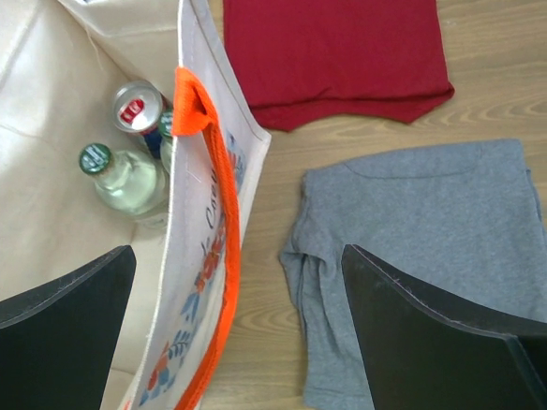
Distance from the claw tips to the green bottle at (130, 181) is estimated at 8.2 inches.
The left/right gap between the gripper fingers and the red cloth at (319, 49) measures 3.8 inches to the right.
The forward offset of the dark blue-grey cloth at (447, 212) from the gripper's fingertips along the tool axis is 6.2 inches.
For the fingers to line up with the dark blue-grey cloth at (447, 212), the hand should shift 8.4 inches to the right.
